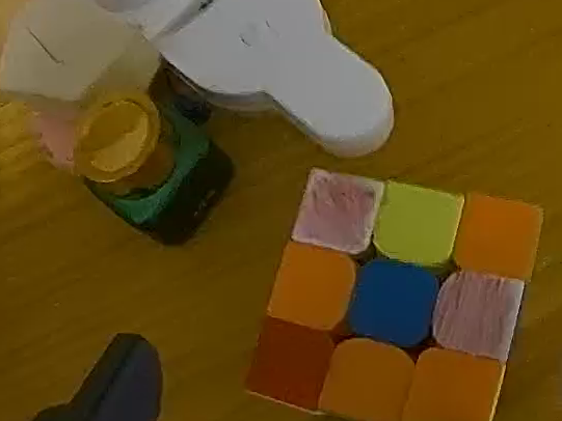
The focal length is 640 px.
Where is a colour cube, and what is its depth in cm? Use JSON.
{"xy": [394, 306], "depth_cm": 14.7}
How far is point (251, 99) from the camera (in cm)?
22.8
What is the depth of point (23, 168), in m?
0.256
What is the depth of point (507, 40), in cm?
23.8
